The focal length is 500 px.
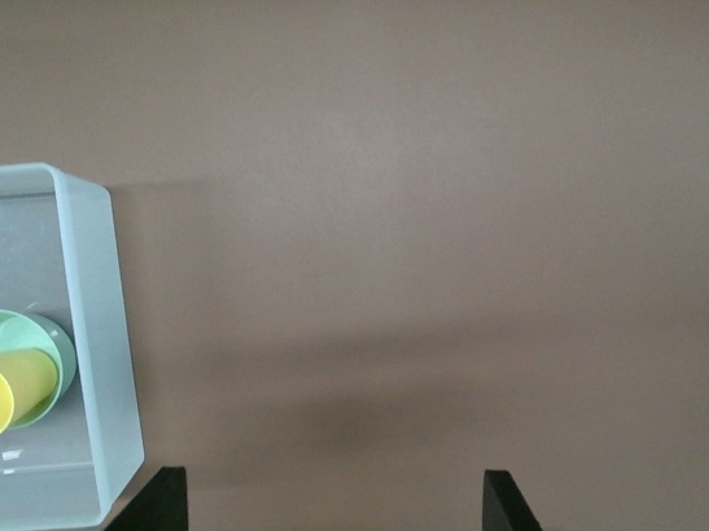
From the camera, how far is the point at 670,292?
1.691 feet

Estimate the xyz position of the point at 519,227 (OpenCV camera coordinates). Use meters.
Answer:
(0.169, -0.039, 0.512)

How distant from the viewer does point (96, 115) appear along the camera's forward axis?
0.511 m

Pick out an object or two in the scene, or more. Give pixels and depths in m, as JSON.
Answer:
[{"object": "bowl", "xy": [9, 336], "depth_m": 0.512}]

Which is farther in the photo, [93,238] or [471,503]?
[471,503]

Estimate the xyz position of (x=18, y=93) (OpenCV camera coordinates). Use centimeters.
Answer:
(-33.1, -16.9, 51.0)

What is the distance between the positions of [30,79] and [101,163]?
4.06 inches

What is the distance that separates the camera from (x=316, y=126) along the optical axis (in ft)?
1.667

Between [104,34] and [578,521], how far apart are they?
714 mm

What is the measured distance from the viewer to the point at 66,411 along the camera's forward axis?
1.774ft

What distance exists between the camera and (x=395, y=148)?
0.509m

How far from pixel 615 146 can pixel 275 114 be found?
343mm

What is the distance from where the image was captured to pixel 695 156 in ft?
1.643

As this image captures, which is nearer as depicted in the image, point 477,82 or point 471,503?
point 477,82

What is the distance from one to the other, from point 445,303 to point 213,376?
259mm

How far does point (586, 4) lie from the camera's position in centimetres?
48.9

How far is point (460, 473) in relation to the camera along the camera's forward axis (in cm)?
53.9
